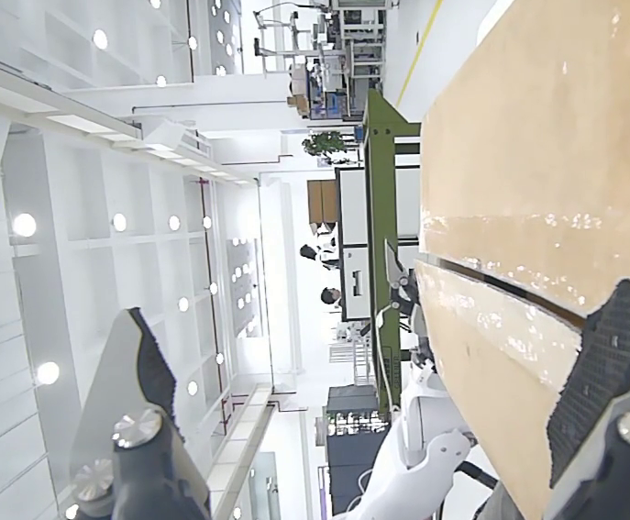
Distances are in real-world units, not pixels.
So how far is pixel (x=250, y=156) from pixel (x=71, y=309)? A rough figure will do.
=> 3.3 metres
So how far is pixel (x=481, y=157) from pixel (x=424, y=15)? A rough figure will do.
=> 4.0 metres
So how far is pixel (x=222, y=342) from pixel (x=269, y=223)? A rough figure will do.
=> 2.1 metres
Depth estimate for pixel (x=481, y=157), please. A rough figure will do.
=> 0.2 metres
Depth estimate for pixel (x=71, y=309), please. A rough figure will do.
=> 5.2 metres
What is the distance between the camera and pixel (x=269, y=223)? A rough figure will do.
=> 7.0 metres
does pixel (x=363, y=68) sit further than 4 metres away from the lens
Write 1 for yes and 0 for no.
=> 1
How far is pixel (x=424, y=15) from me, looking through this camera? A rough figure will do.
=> 3.6 metres
